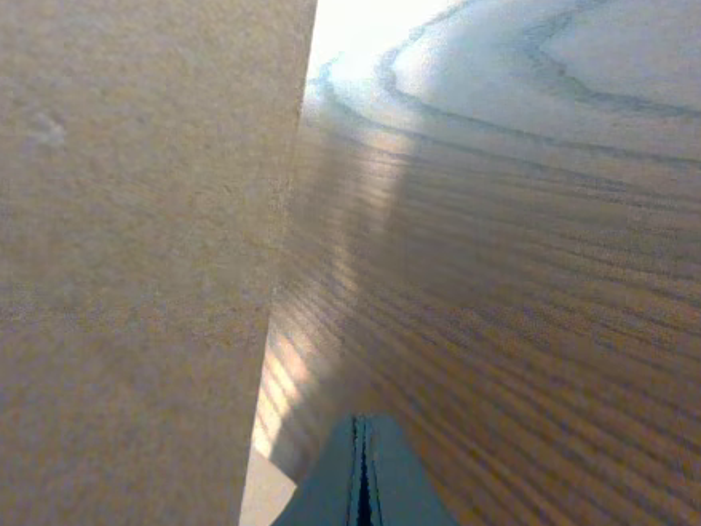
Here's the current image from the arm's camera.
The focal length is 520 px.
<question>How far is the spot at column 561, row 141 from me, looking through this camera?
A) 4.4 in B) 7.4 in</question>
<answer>B</answer>
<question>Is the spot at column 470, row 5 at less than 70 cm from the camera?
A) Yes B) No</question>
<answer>A</answer>
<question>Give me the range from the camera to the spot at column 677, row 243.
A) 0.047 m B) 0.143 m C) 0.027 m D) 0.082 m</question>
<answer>B</answer>
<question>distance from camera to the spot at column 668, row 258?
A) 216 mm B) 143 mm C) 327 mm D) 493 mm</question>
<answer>B</answer>
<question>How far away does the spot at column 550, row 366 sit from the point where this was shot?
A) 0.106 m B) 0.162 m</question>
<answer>B</answer>
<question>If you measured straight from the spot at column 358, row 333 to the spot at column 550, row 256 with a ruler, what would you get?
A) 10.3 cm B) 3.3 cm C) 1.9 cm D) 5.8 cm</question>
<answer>A</answer>
